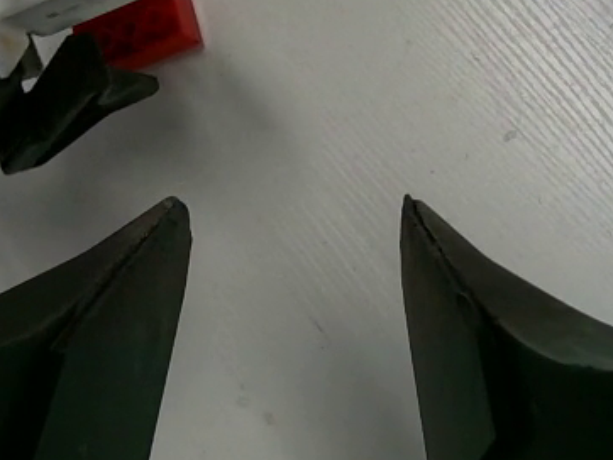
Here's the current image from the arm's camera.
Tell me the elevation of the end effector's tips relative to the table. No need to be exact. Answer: 7 inches
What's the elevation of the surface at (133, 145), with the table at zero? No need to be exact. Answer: 0 inches
